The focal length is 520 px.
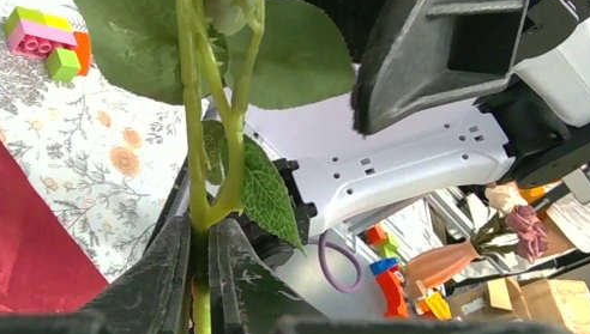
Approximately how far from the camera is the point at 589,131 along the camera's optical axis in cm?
46.6

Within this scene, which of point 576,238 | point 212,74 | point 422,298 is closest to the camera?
point 212,74

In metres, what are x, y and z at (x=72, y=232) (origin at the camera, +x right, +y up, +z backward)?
(-0.201, -0.060, -0.441)

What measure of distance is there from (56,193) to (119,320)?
425 millimetres

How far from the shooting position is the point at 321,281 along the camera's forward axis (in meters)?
0.713

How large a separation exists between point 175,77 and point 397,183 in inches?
14.87

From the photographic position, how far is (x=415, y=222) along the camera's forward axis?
1.133 m

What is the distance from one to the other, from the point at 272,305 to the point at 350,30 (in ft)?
0.415

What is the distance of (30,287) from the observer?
37.6 cm

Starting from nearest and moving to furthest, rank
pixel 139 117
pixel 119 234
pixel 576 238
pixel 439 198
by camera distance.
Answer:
1. pixel 119 234
2. pixel 139 117
3. pixel 439 198
4. pixel 576 238

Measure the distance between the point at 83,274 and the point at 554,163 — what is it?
418 millimetres

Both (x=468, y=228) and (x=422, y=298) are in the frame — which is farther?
(x=468, y=228)

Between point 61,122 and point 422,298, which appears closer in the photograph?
point 61,122

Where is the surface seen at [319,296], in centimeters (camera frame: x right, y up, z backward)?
(2.9, -17.0, -69.0)

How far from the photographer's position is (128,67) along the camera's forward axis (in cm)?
11.8

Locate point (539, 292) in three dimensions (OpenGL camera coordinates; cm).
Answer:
(143.0, -75.1, -331.8)

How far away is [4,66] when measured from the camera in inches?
18.86

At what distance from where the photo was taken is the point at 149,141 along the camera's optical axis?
59.9cm

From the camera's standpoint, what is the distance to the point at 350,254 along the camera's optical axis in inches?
31.68

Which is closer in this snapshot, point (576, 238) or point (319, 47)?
point (319, 47)

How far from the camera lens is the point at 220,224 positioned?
0.127 m

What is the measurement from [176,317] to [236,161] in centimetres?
5.6

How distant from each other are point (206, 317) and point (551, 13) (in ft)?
0.797
